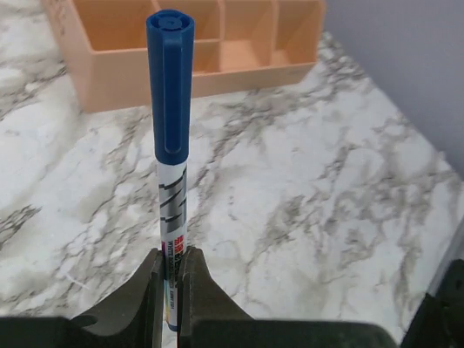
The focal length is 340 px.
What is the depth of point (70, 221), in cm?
32.2
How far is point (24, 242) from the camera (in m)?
0.302
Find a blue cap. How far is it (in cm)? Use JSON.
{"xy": [169, 26], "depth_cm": 8.4}
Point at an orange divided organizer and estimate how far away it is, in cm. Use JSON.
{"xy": [254, 44], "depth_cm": 45.2}
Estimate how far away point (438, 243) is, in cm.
49.1
